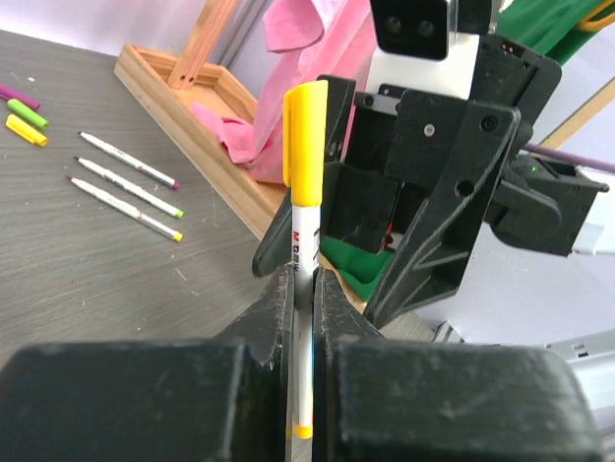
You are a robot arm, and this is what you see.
[INFO] distance from camera to the surface at [50, 13]: 22.4 in.
[INFO] the surface at [467, 295] depth estimate: 27.8 in.
[INFO] distant one of the surface at [27, 94], the surface at [584, 30]: The surface at [27, 94].
[INFO] depth at the surface at [485, 113]: 7.1 in.
[INFO] the surface at [492, 302] distance from viewpoint: 27.1 in.
[INFO] distance camera to the surface at [93, 164]: 17.3 in.
